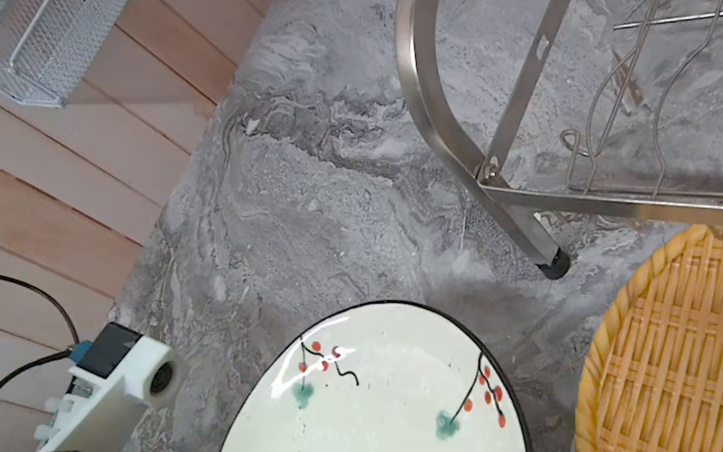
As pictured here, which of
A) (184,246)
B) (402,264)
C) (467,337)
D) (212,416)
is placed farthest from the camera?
(184,246)

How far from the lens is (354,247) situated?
1.454ft

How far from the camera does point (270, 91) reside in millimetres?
660

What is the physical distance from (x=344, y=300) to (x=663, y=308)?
0.761 ft

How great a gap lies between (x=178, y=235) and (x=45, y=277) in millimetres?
175

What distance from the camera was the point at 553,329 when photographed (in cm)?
29.3

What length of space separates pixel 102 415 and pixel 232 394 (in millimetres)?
116

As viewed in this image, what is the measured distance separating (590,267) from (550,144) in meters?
0.090

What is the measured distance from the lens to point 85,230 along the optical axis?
2.430 feet

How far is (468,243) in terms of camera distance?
366 mm

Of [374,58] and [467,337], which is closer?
[467,337]

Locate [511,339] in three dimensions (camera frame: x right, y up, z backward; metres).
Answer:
(0.081, -0.057, -0.309)

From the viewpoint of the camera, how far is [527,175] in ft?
1.174

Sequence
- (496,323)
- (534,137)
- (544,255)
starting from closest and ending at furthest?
(544,255), (496,323), (534,137)

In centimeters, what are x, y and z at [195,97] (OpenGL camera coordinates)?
(-19.0, 13.9, -80.0)

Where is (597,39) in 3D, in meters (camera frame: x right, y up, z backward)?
(0.150, 0.110, -0.370)

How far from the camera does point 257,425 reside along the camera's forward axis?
0.344m

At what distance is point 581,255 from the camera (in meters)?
0.303

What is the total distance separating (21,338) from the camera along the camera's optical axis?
71.3cm

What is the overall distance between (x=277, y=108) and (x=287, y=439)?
369mm

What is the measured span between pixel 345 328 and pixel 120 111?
0.517m

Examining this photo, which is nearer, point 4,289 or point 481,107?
point 481,107

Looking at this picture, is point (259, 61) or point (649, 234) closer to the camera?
point (649, 234)
